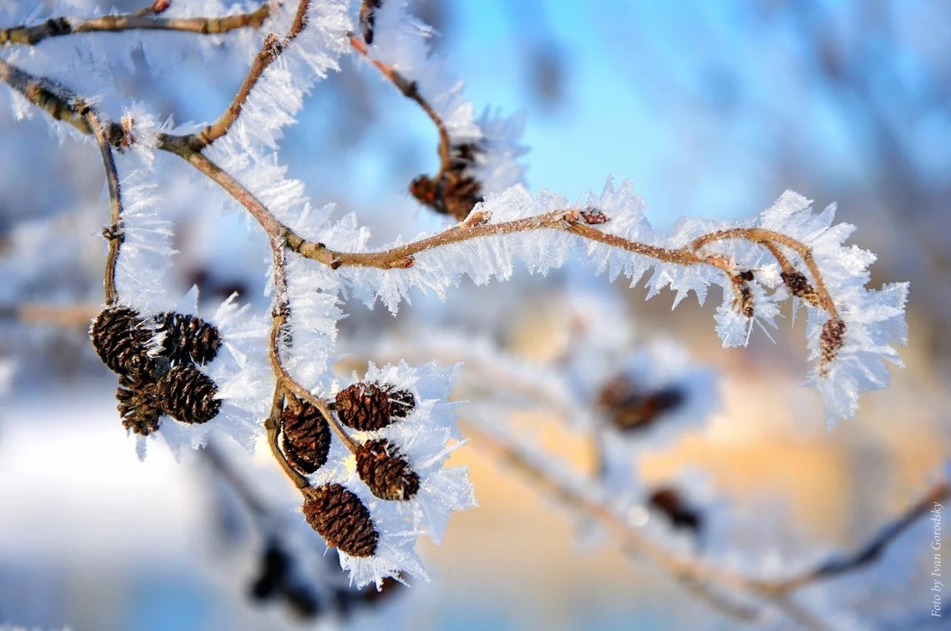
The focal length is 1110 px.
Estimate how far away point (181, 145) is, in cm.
23.6
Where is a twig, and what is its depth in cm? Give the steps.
Pixel: (276, 338)
Edges: (271, 240), (353, 452)
Size in pixels = √((353 − 271)² + (452 − 240)²) = 227 px
Actual size ≈ 4.4 cm
Distance = focal length × actual size / size in pixels = 1110 × 4.4 / 227 = 21.5 cm
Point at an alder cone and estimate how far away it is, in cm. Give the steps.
Pixel: (372, 406)
Edges: (337, 408), (414, 403)
Size in pixels = √((414 − 337)² + (408 − 403)²) = 77 px
Actual size ≈ 1.5 cm
Distance = focal length × actual size / size in pixels = 1110 × 1.5 / 77 = 21.6 cm
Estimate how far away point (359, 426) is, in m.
0.209
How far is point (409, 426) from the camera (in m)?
0.212
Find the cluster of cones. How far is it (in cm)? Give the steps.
Pixel: (369, 456)
Edges: (348, 553), (353, 384)
Size in pixels = √((353 − 348)² + (553 − 384)²) = 169 px
Actual size ≈ 3.2 cm
Distance = focal length × actual size / size in pixels = 1110 × 3.2 / 169 = 21.0 cm
